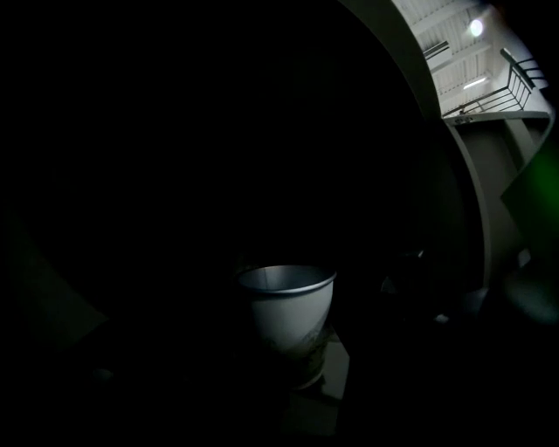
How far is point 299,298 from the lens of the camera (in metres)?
0.077
